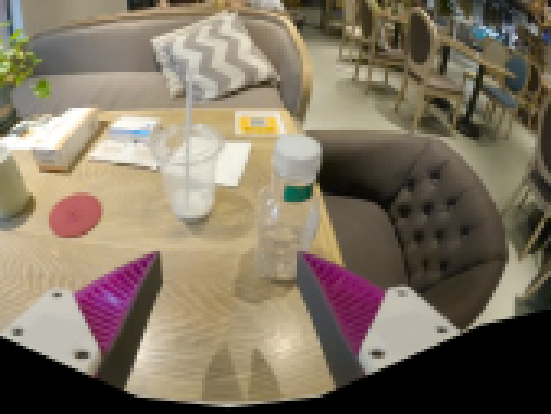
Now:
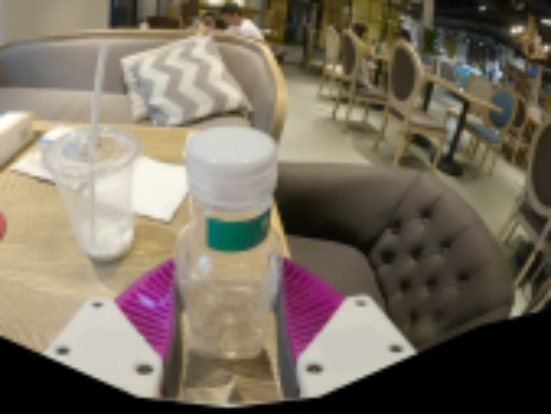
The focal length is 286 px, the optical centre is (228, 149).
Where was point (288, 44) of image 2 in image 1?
[305, 5]
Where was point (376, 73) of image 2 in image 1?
[394, 34]
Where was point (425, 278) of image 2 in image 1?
[434, 231]
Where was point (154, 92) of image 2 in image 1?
[189, 70]
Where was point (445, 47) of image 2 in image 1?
[461, 7]
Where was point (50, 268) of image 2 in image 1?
[152, 232]
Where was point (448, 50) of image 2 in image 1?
[464, 11]
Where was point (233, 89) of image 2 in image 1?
[262, 63]
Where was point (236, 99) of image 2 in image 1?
[265, 72]
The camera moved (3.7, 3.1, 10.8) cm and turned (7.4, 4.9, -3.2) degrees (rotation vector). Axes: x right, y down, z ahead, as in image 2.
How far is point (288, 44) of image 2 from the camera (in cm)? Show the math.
Match in image 1: (305, 5)
Lens distortion: too large to triangulate
Depth ≈ 585.4 cm
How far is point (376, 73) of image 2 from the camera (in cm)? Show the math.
Match in image 1: (394, 34)
Lens distortion: too large to triangulate
Depth ≈ 373.8 cm
